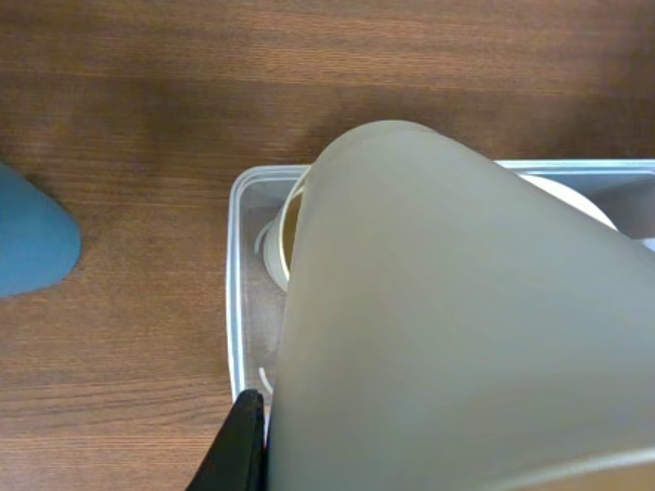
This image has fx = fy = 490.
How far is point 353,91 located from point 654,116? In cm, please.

28.3

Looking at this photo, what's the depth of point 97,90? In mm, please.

367

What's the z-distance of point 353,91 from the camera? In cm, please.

41.2

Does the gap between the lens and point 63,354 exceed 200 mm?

Yes

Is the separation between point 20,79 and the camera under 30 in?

Yes

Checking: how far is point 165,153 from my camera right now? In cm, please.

37.5

